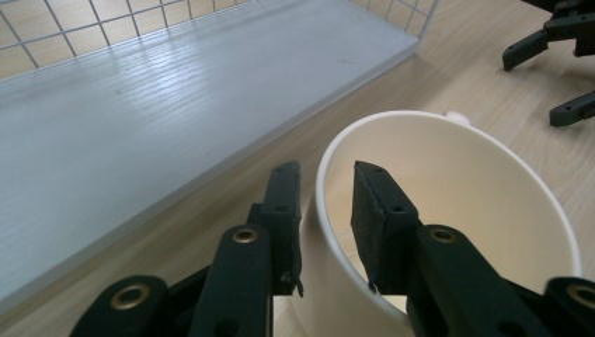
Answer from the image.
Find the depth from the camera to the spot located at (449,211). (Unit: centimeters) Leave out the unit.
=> 14.6
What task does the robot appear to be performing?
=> The gripper appears to be grasping, or about to grasp, the rim of a cream-coloured container.
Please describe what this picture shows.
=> A black robotic gripper is positioned around the rim of a cream-coloured, round, open container on a light wood-grain surface, beside a grey board and a white wire grid, with part of another black gripper visible at the upper right.
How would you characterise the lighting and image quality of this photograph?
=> The scene is evenly and adequately lit, although the image is somewhat soft and low in resolution.
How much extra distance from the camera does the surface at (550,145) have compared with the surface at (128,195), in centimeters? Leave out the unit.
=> 8.6
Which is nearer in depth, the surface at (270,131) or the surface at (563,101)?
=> surface at (270,131)
